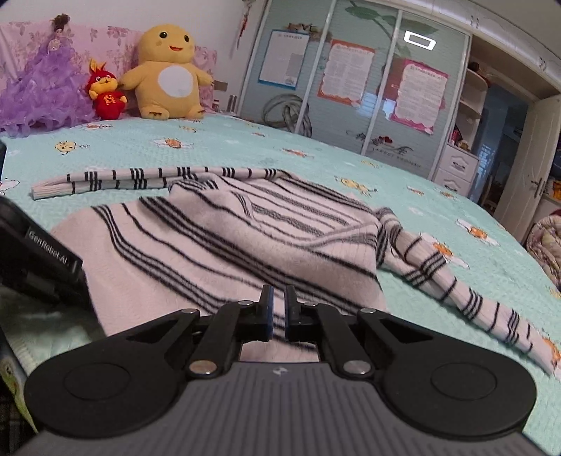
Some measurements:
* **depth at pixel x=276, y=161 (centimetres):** 79
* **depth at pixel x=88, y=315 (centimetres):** 16
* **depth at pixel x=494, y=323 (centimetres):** 26
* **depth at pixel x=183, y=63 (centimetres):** 116
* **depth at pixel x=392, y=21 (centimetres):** 168
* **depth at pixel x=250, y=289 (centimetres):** 24
